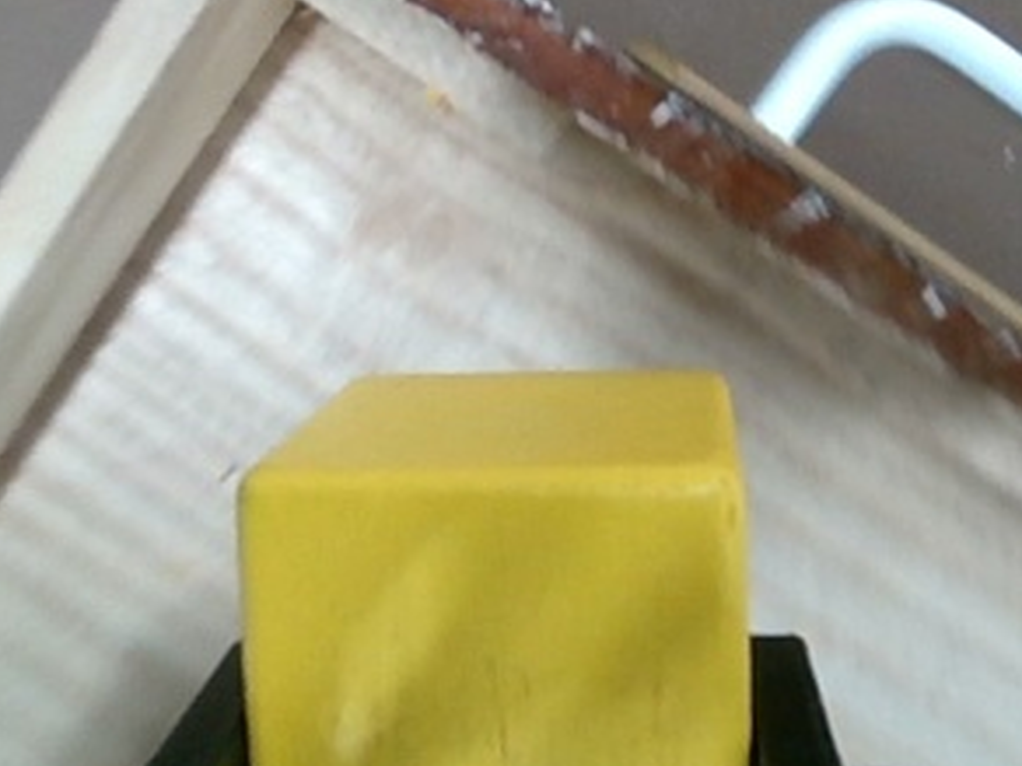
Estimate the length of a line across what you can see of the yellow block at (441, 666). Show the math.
True size ≈ 4.7 cm
Edge pixels: (246, 666), (747, 666)
Apparent size = 747 − 246 = 501 px
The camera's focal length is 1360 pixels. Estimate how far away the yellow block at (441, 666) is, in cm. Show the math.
Distance = focal length × true size ÷ apparent size = 1360 × 4.7 ÷ 501 = 12.8 cm
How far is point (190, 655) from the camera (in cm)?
24.0
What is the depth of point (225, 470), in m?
0.23
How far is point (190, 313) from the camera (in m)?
0.23
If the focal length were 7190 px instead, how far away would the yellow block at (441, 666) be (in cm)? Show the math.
Distance = focal length × true size ÷ apparent size = 7190 × 4.7 ÷ 501 = 67.5 cm
